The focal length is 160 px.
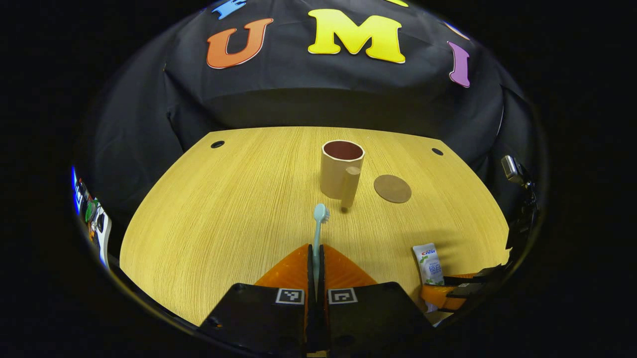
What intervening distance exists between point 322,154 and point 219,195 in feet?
0.751

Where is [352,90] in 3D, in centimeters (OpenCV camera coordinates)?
(11.6, -34.7, 43.0)

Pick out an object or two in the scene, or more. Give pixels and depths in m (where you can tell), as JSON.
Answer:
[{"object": "light wooden desktop", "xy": [224, 209], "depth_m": 0.263}, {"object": "pale blue plastic toothbrush", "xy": [318, 226]}]

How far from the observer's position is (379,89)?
0.417m

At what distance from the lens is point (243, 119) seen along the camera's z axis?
0.514 m

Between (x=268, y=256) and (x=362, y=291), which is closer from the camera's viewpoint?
(x=362, y=291)

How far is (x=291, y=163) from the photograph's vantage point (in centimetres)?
37.4

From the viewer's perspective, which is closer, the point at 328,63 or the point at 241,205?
the point at 241,205

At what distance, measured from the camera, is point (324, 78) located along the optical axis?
0.408m

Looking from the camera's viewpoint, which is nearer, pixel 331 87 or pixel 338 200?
pixel 338 200

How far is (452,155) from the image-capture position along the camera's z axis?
0.448m

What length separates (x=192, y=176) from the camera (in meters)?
0.329

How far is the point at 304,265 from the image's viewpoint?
10.5 cm

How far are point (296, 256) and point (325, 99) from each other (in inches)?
20.34

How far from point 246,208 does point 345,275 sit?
232 millimetres

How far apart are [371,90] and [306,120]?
10.15 inches

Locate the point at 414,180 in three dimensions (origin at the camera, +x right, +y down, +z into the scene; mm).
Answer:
(240, -9, 340)

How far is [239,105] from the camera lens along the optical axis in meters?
0.467
